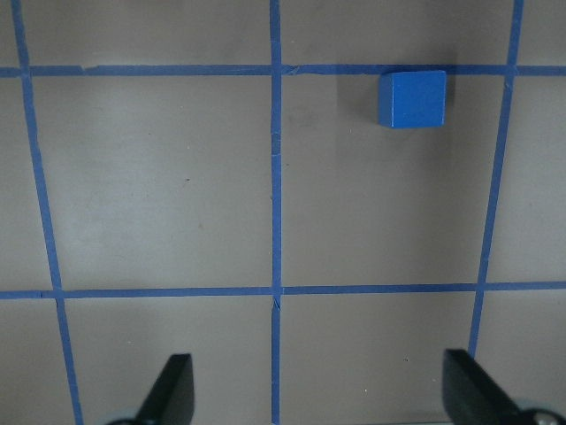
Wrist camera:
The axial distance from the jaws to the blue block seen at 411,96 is 9.0 inches.
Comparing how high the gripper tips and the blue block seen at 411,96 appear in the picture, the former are lower.
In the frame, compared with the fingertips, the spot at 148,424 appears lower.
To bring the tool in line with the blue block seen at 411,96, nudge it right.
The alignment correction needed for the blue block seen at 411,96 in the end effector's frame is 4.0 inches to the right and 5.4 inches up.
